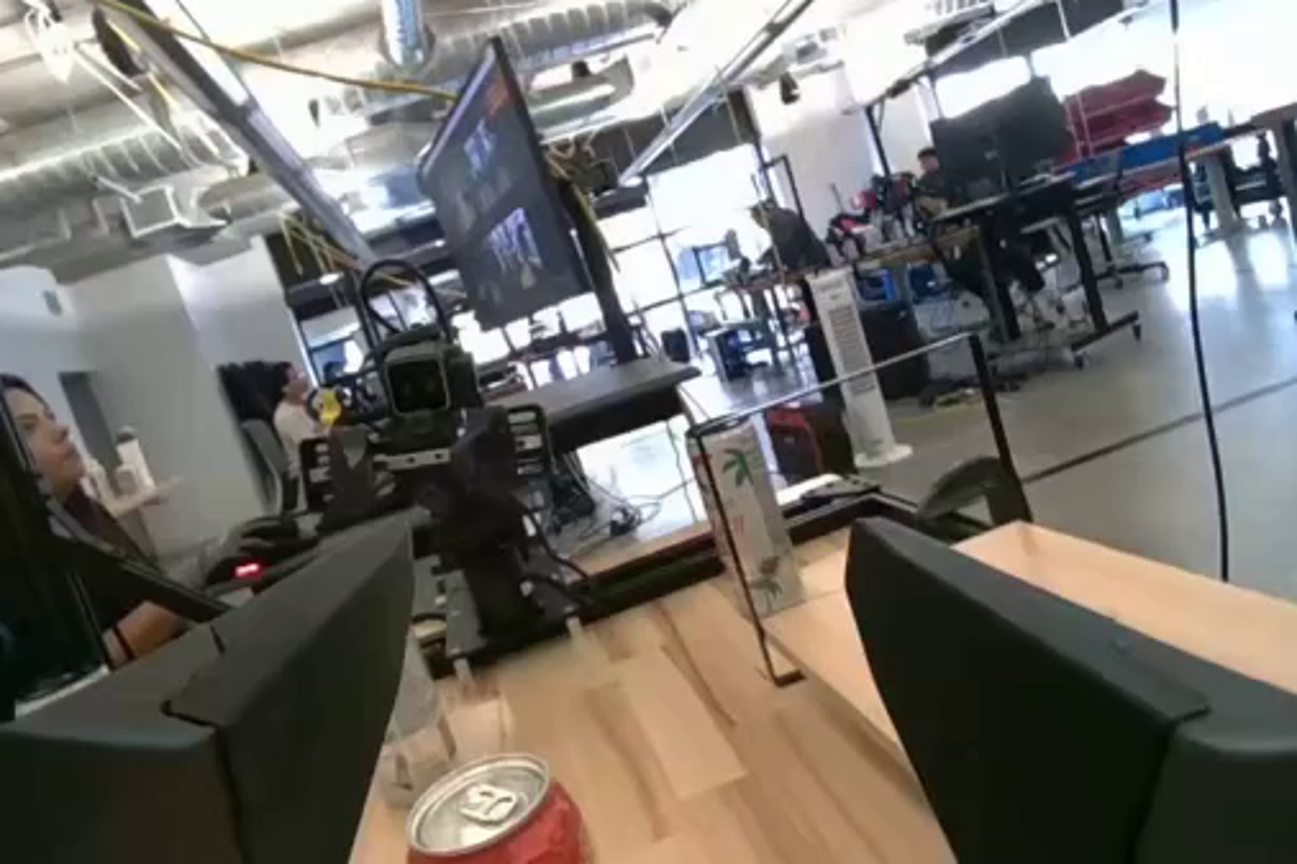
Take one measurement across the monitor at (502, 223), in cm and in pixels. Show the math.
Actual span ≈ 34.4 cm
Endpoints: (458, 101), (535, 311)
Apparent span = √((535 − 458)² + (311 − 101)²) = 224 px
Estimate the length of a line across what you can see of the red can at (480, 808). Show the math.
Actual span ≈ 6.0 cm
Endpoints: (413, 808), (578, 808)
Apparent span = 578 − 413 = 165 px
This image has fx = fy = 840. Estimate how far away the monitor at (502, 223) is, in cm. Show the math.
Depth = focal length × actual span ÷ apparent span = 840 × 34.4 ÷ 224 = 129.0 cm
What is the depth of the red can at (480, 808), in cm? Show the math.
Depth = focal length × actual span ÷ apparent span = 840 × 6.0 ÷ 165 = 30.5 cm
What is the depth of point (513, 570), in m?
0.77
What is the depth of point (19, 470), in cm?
67.8
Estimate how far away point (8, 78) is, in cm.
354.7
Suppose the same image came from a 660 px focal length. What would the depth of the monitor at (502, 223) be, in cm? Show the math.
Depth = focal length × actual span ÷ apparent span = 660 × 34.4 ÷ 224 = 101.4 cm
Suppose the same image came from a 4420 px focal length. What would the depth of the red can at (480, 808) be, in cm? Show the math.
Depth = focal length × actual span ÷ apparent span = 4420 × 6.0 ÷ 165 = 160.7 cm
